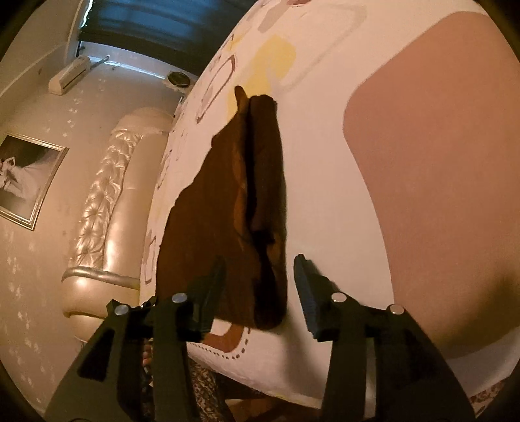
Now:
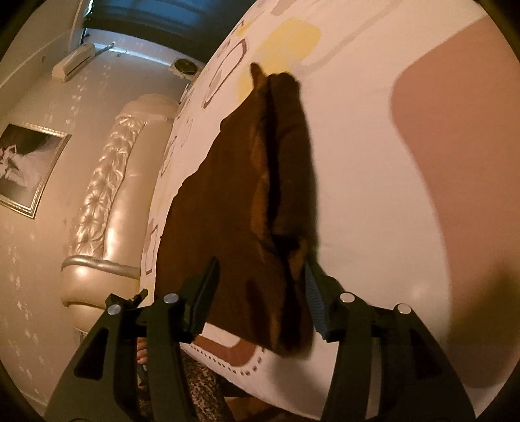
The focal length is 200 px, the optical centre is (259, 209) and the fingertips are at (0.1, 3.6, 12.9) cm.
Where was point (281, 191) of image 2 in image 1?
[257, 196]
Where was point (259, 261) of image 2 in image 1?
[240, 253]
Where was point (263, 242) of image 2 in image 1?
[243, 237]
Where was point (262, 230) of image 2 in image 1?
[242, 228]
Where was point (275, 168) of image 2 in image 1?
[251, 179]
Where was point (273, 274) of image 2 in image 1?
[252, 262]
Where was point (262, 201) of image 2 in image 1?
[241, 205]
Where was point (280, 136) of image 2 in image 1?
[258, 151]
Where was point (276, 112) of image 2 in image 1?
[254, 131]
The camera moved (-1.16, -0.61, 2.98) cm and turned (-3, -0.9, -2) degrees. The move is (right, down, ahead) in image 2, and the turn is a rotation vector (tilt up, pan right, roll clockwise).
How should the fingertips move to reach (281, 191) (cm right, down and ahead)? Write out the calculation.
Match in image 1: (257, 196)
Lens distortion: small
Corrected for the turn = (257, 196) rotated by (3, 0.9, 2) degrees = (261, 185)
Parallax in x = 261 - 281 = -20 px
Pixels from centre = 261 - 259 = 2 px
Depth = (focal length * move right - pixels from centre * move ahead) / parallax = (200 * (-1.16) - 2 * 2.98) / (-20) = (-232 - 5.96) / (-20) = -237.96 / (-20) = 11.9 cm
Right of the camera = (x - centre x) * depth / focal length = (281 - 259) * 11.9 / 200 = 1.3 cm
Down from the camera = (y - centre y) * depth / focal length = (191 - 209) * 11.9 / 200 = -1.1 cm
Offset = (right, down, depth) - fingertips = (1.3, -1.1, 11.9) - (0.1, 3.6, 12.9) = (1.2, -4.7, -1.0) cm
Would closing now pinch that exact spot? no
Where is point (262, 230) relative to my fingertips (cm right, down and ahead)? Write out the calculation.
Match in image 1: (242, 228)
Lens distortion: small
Corrected for the turn = (242, 228) rotated by (3, 0.9, 2) degrees = (245, 217)
Parallax in x = 245 - 262 = -17 px
Pixels from centre = 245 - 259 = -14 px
Depth = (focal length * move right - pixels from centre * move ahead) / parallax = (200 * (-1.16) - (-14) * 2.98) / (-17) = (-232 - (-41.72)) / (-17) = -190.28 / (-17) = 11.2 cm
Right of the camera = (x - centre x) * depth / focal length = (262 - 259) * 11.2 / 200 = 0.2 cm
Down from the camera = (y - centre y) * depth / focal length = (230 - 209) * 11.2 / 200 = 1.2 cm
Offset = (right, down, depth) - fingertips = (0.2, 1.2, 11.2) - (0.1, 3.6, 12.9) = (0.1, -2.4, -1.7) cm
Would closing now pinch that exact spot? no
